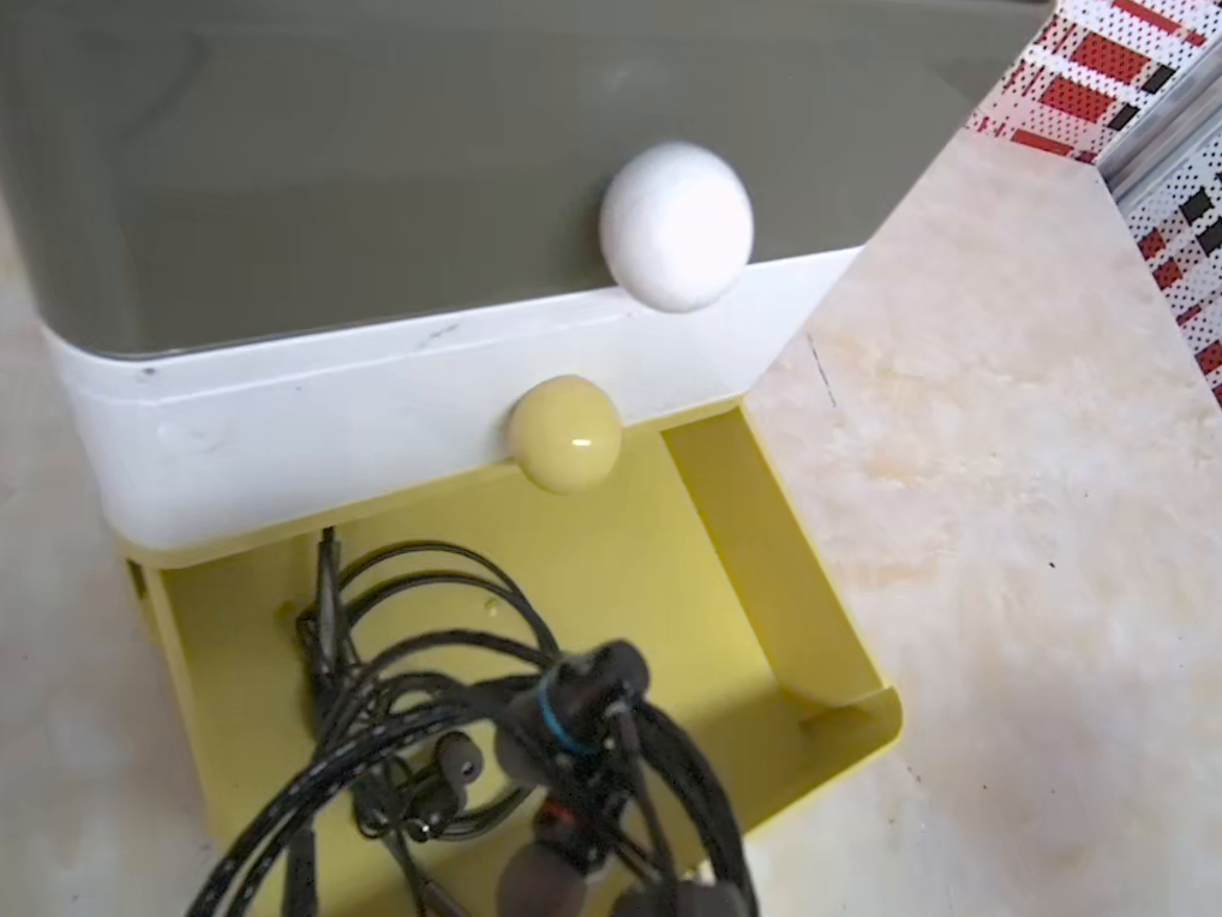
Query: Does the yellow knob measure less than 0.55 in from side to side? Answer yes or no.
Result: no
